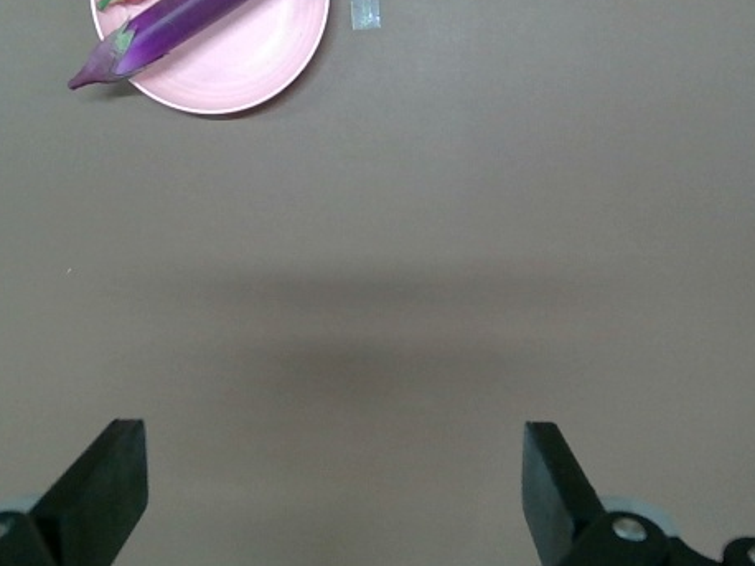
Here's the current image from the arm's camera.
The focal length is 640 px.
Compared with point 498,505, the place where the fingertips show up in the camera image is higher.
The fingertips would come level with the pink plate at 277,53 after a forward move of 395 millimeters.
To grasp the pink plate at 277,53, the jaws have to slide left.
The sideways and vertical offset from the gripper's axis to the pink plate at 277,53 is 76 millimeters left and 148 millimeters up.
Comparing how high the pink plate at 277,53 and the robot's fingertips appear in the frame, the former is higher.
